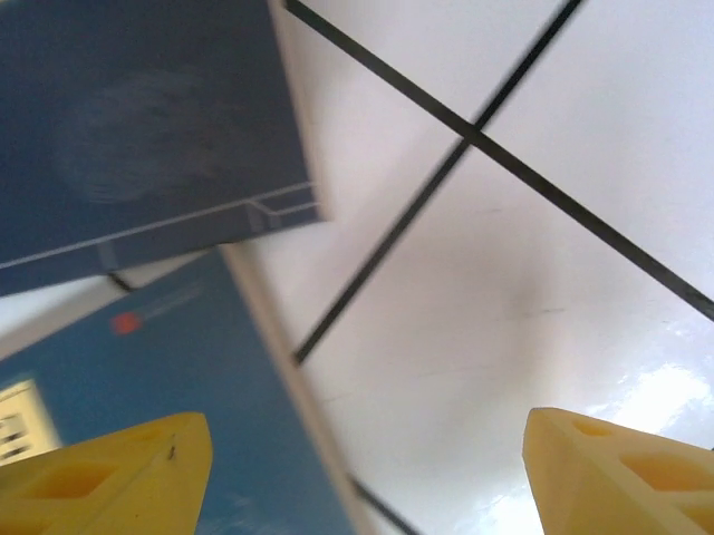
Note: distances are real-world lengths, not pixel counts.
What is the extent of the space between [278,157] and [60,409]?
0.343 feet

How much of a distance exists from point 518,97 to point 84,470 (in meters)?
0.124

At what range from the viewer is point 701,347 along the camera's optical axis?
111 millimetres

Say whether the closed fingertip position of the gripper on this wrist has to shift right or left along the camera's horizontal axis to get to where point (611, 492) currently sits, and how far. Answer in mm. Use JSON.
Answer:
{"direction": "right", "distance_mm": 35}

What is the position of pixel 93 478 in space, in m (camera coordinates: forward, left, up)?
(0.071, 0.043, -0.034)

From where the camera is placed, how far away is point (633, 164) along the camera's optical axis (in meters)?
0.110

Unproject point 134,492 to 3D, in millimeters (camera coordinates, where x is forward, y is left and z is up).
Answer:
(65, 33, -33)

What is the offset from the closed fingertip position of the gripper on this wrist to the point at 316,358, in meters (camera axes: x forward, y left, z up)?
(0.038, 0.014, 0.009)

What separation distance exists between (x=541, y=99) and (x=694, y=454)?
86 millimetres

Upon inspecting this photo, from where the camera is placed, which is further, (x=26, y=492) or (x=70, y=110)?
(x=70, y=110)

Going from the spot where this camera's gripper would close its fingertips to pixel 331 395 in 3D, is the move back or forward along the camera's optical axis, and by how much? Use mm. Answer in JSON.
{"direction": "forward", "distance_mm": 38}

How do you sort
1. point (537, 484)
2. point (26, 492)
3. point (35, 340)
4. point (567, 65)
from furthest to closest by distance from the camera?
point (35, 340)
point (567, 65)
point (537, 484)
point (26, 492)

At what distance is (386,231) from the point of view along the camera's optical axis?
0.124 m

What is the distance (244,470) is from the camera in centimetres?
12.9

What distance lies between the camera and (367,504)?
131mm

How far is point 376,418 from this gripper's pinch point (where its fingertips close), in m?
0.037

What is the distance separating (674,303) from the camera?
0.364 ft

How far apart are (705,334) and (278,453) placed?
0.118m

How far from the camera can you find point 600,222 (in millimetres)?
113

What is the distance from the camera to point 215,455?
129mm

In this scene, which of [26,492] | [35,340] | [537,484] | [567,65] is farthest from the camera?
[35,340]

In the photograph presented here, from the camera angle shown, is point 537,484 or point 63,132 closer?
point 537,484

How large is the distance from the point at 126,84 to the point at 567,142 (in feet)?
0.403

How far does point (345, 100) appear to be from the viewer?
12.3 cm

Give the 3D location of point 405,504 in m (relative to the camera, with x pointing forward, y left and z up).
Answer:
(0.129, -0.014, -0.068)
